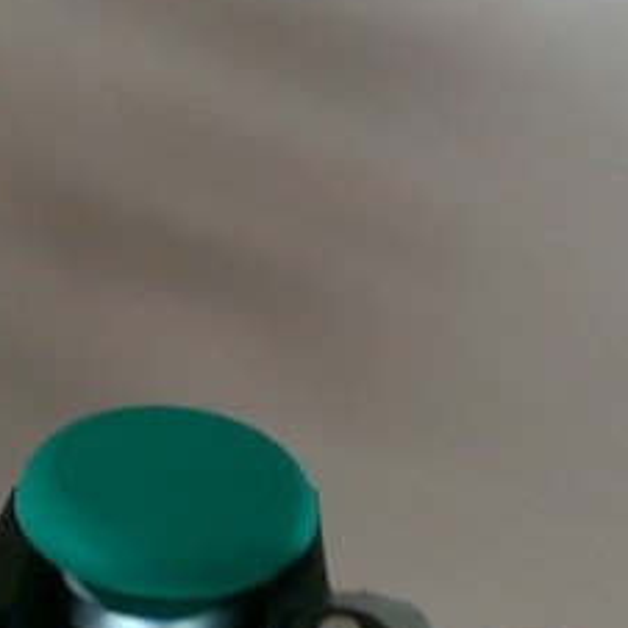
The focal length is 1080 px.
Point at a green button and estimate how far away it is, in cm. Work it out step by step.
Location: (168, 507)
Edges: (18, 508), (315, 508)
Apparent size = 315 - 18 = 297 px
Real size ≈ 4.0 cm
Depth = focal length · real size / apparent size = 1080 · 4.0 / 297 = 14.5 cm
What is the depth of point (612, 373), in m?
0.415
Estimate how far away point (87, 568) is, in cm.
13.3
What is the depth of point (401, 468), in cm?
43.7
